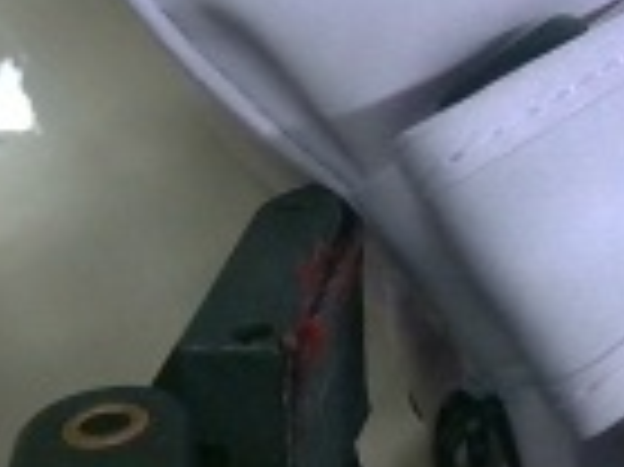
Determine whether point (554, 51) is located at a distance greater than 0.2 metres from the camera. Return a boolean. False
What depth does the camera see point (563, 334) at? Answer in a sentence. The camera is 0.074 metres from point (563, 334).
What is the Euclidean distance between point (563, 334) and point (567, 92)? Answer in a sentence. It's about 0.019 metres.
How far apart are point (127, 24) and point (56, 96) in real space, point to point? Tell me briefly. 0.017 metres or so.
